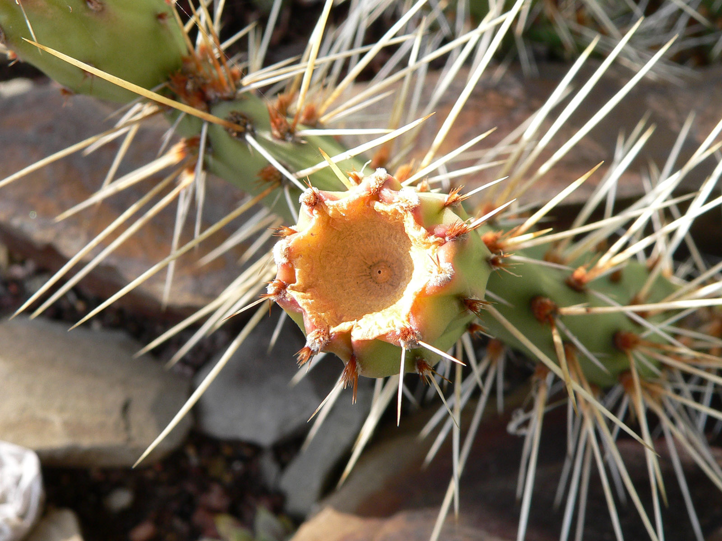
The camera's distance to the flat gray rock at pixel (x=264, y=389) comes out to 0.139 m.
